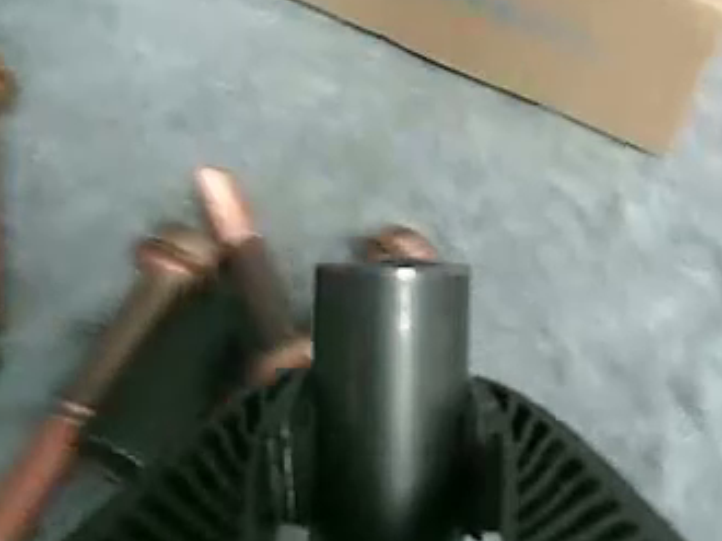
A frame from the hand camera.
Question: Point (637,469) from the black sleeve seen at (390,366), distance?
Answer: 11.0cm

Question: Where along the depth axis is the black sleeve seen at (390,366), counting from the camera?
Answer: 11.8cm

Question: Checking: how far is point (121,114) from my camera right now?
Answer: 25.6cm

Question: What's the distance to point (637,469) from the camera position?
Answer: 20.8cm

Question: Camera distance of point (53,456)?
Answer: 19.4cm

